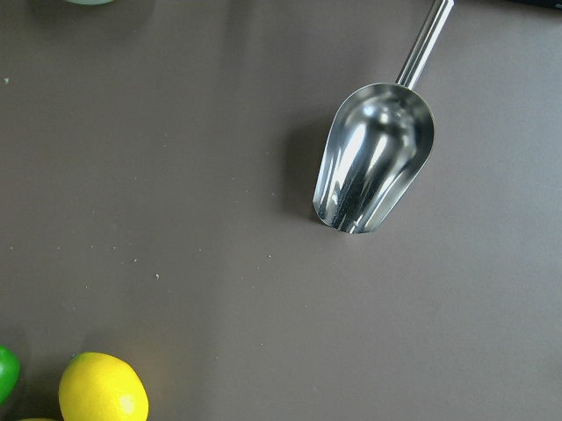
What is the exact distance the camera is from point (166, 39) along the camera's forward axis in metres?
0.429

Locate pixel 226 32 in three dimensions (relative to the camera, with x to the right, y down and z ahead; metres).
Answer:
(-0.058, -0.188, 0.432)

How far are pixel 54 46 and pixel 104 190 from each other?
6.39 inches

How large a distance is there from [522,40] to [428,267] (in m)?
0.270

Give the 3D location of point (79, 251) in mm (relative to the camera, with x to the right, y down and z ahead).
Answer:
(-203, 42, 407)

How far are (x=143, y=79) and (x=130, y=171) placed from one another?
98 mm

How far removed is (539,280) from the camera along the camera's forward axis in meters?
0.422

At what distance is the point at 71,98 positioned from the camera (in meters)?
0.419

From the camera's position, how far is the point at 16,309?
0.400m

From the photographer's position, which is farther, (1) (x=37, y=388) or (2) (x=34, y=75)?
(2) (x=34, y=75)

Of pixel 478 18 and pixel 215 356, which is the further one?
pixel 478 18

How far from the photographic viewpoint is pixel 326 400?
0.404 meters

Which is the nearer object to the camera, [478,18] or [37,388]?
[37,388]

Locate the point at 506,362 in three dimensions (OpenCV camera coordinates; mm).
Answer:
(229, 157, 414)

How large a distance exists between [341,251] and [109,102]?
285mm

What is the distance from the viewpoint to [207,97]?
42.5 cm

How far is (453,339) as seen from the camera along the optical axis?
41.4cm

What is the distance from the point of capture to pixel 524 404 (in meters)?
0.411

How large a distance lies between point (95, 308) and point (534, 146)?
0.486m

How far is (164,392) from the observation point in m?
0.399

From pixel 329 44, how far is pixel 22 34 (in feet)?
1.061
